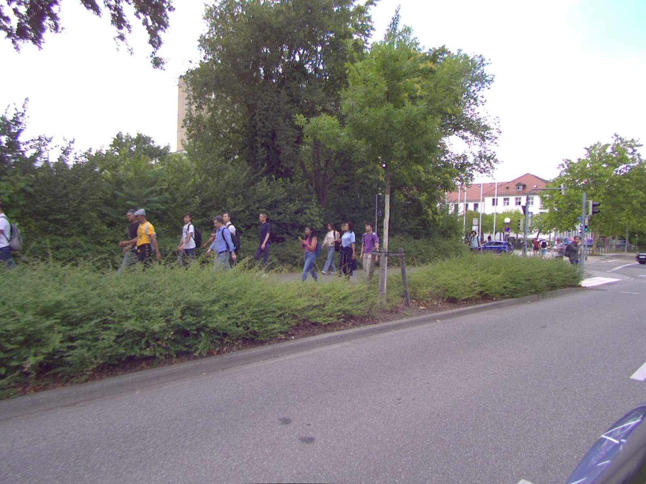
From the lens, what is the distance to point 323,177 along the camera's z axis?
70.1ft

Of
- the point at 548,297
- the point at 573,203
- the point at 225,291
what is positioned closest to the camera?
the point at 225,291

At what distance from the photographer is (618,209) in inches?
1867

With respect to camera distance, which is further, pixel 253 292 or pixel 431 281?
pixel 431 281

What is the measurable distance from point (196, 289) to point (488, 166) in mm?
32576

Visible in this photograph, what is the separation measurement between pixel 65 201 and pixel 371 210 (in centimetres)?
1265

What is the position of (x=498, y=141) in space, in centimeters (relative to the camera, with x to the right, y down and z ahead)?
(1249, -692, 2963)

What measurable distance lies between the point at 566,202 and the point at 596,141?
24.8 ft

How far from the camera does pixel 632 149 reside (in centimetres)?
4446

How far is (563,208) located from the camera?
44793 mm

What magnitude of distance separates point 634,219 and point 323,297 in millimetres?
60502

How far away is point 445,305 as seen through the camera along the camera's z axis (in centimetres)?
864

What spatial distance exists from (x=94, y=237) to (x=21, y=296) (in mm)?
6757

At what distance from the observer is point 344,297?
659cm

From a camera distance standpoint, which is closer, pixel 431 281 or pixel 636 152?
pixel 431 281

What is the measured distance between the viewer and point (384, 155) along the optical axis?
770 cm

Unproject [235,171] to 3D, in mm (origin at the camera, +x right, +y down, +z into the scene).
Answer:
(-2971, -2297, 13397)

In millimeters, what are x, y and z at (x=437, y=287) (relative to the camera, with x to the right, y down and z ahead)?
(2447, 944, 8879)

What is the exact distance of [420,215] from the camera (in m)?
20.2

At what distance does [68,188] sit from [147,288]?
627 cm

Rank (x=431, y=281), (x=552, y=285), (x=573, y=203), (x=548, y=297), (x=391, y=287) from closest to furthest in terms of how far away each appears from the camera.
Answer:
(x=391, y=287), (x=431, y=281), (x=548, y=297), (x=552, y=285), (x=573, y=203)

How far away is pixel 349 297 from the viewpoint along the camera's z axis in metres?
6.52

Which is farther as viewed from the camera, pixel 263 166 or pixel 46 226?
pixel 263 166
